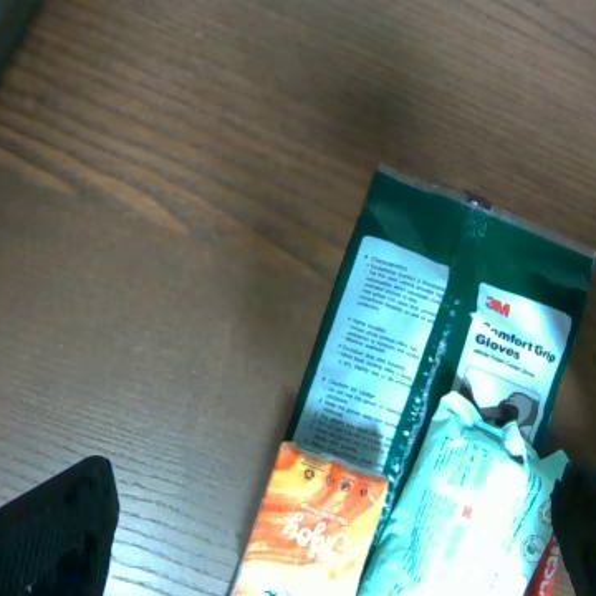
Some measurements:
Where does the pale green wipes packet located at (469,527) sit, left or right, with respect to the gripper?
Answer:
right
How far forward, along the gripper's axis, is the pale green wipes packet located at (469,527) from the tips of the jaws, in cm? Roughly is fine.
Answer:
approx. 10 centimeters
